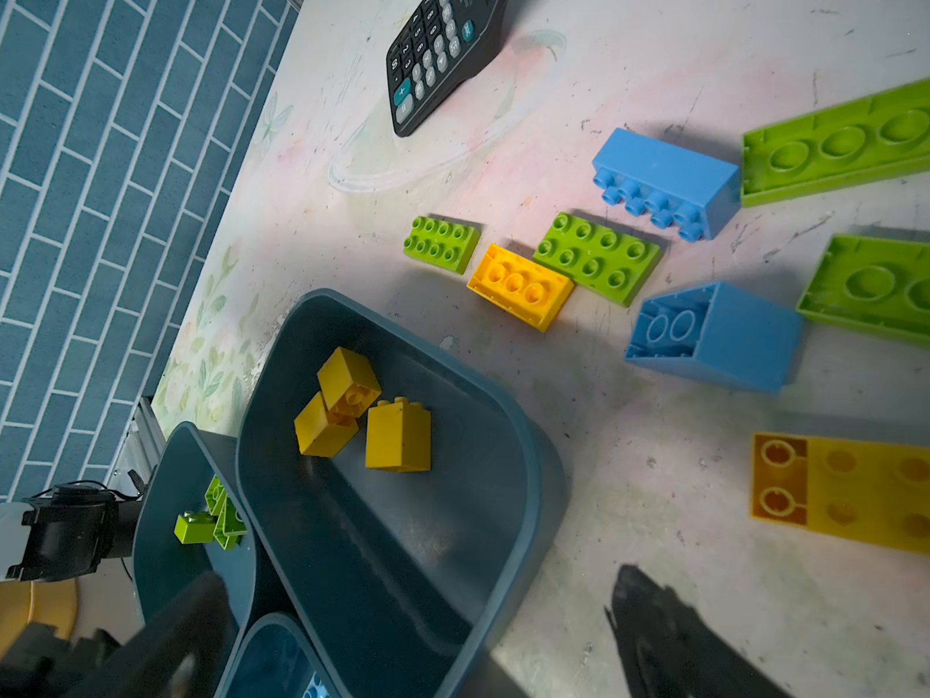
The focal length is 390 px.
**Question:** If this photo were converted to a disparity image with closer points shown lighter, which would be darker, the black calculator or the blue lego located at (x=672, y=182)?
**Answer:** The black calculator

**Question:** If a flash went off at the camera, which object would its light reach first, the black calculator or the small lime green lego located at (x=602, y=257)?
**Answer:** The small lime green lego

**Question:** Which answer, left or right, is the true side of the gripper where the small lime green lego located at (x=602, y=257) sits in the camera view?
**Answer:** Right

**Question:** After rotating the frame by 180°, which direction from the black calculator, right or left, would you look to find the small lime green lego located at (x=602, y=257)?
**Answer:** Left

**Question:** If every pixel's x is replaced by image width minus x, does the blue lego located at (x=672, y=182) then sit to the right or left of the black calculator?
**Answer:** Left

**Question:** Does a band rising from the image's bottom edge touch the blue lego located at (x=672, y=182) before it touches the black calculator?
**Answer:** Yes

